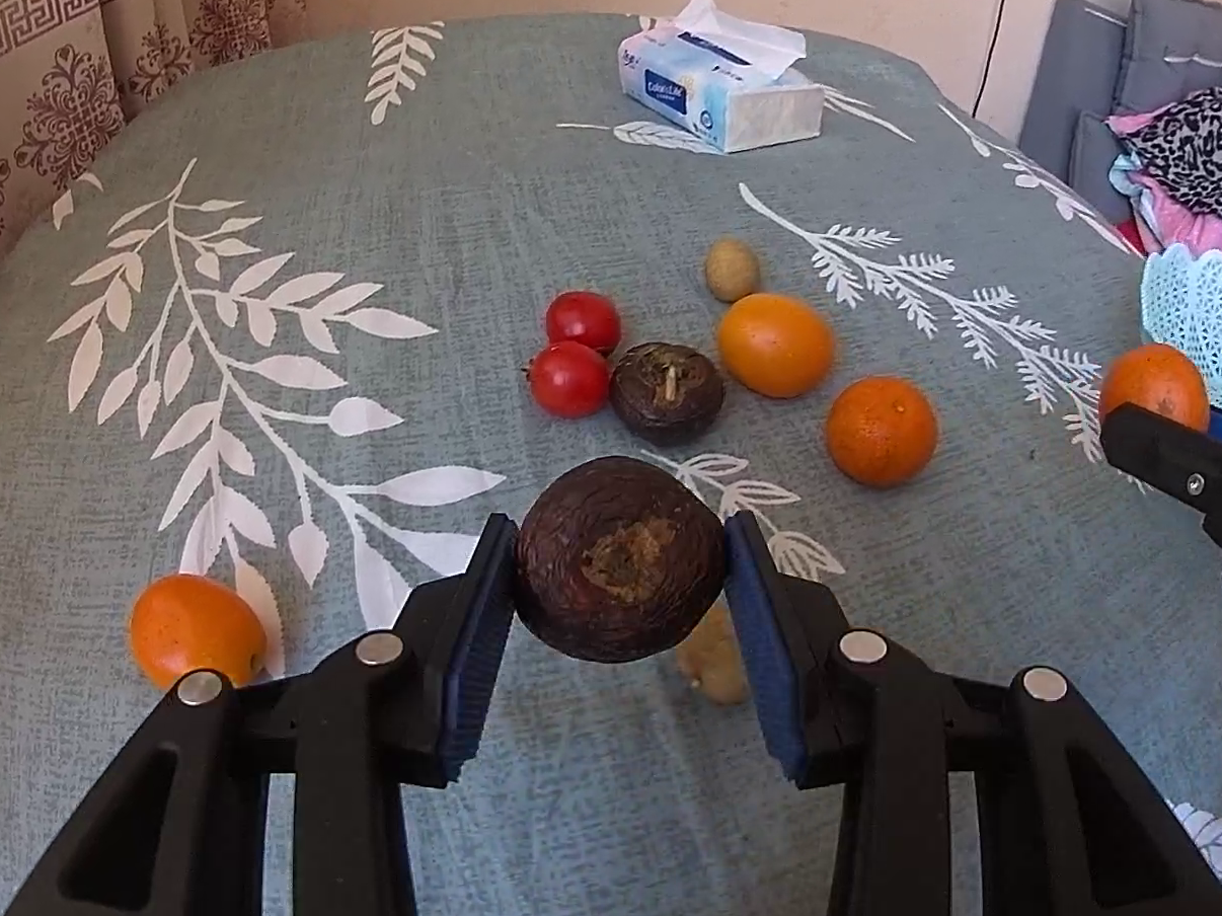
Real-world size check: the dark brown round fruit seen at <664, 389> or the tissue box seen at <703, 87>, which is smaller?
dark brown round fruit
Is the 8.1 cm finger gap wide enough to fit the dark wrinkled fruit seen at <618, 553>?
Yes.
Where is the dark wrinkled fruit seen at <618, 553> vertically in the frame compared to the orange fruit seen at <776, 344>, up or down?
down
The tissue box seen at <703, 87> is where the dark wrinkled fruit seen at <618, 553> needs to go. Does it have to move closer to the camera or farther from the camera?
farther
